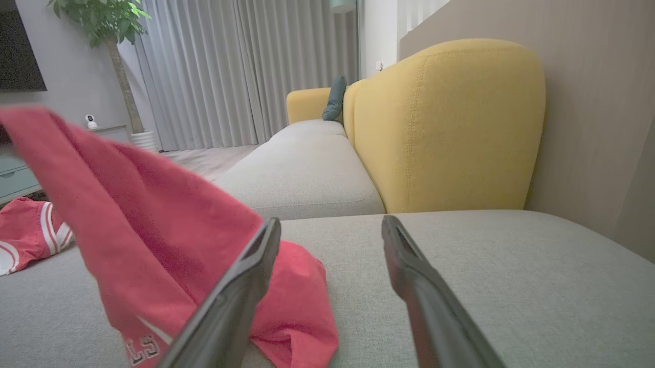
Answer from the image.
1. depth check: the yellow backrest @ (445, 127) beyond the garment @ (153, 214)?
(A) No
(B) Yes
(B)
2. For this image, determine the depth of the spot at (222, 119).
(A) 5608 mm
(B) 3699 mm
(B)
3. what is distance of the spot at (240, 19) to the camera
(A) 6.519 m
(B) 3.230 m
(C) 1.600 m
(B)
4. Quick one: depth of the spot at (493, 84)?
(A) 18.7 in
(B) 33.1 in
(A)
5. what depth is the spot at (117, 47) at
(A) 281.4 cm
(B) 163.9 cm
(A)
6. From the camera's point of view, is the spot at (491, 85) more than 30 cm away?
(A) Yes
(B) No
(A)
